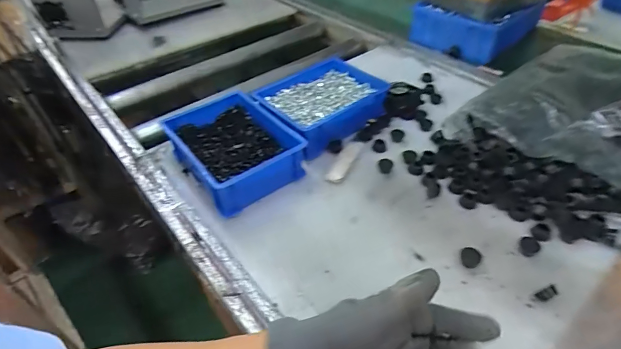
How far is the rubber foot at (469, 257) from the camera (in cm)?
45.5
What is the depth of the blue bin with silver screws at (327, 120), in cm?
66.2
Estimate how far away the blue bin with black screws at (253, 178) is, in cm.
58.3
